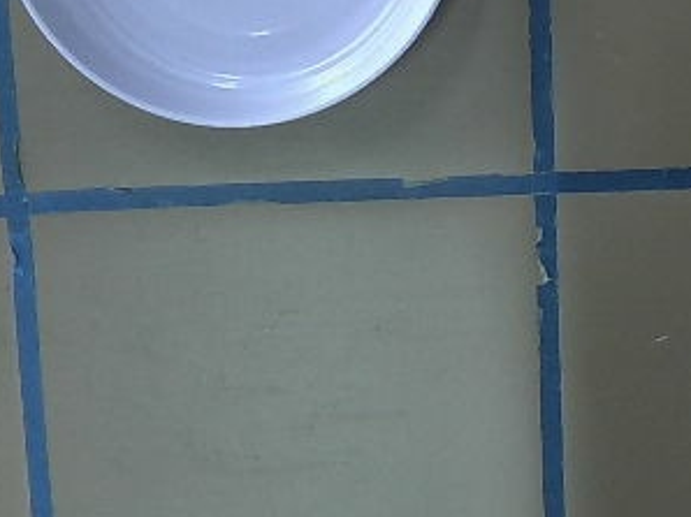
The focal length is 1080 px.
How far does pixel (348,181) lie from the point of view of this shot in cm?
Roughly 49.6 cm from the viewpoint.
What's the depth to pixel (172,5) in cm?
Approximately 49.1 cm.
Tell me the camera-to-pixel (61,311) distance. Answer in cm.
The camera is 52.7 cm from pixel (61,311).
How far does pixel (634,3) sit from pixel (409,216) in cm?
It's about 14.0 cm.
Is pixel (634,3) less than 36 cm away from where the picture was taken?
no
